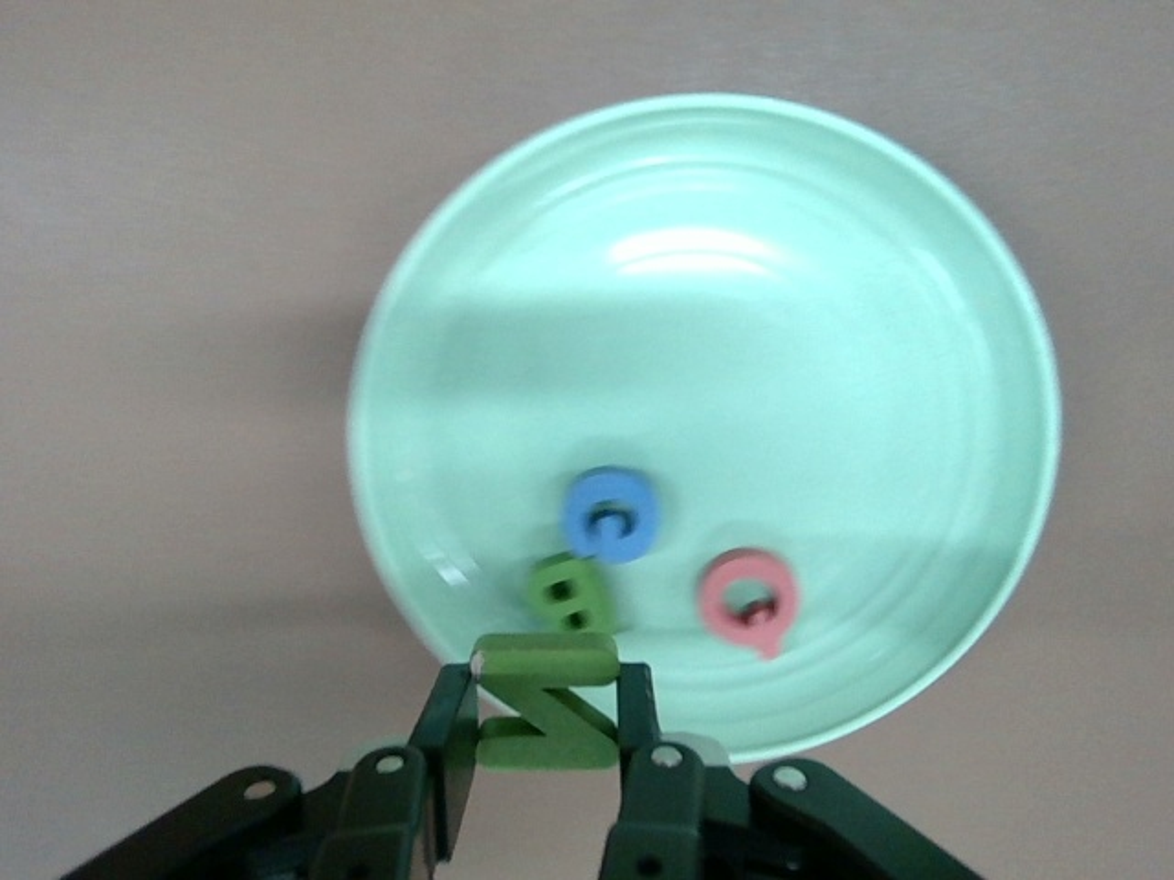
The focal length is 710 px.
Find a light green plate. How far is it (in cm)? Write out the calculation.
Pixel: (734, 312)
Opposite edges: (379, 298), (1041, 527)
Size in the image = sqrt((1041 - 379)**2 + (527 - 298)**2) = 700 px
True size ~ 20.0 cm
Depth = focal length * true size / size in the image = 710 * 20.0 / 700 = 20.3 cm
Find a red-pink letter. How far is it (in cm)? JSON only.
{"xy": [747, 598], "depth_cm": 23.2}
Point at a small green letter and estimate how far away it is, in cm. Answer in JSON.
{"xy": [565, 587], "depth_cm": 23.5}
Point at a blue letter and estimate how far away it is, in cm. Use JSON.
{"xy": [608, 514], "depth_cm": 22.2}
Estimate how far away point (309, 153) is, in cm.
21.1
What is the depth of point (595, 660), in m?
0.148
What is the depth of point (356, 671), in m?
0.259
